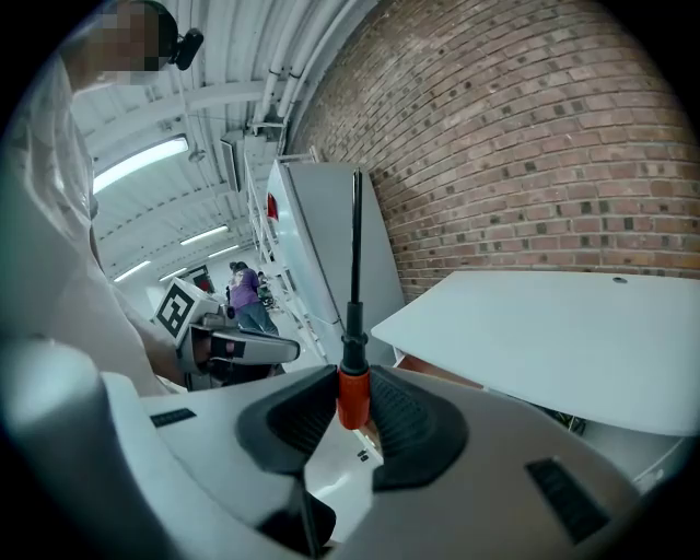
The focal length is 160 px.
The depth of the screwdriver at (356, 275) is 9.4 cm.
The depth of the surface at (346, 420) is 10.3 cm.
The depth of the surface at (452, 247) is 77.1 cm.
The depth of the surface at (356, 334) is 9.7 cm.
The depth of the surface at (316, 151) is 128.9 cm.
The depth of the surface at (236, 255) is 425.1 cm.
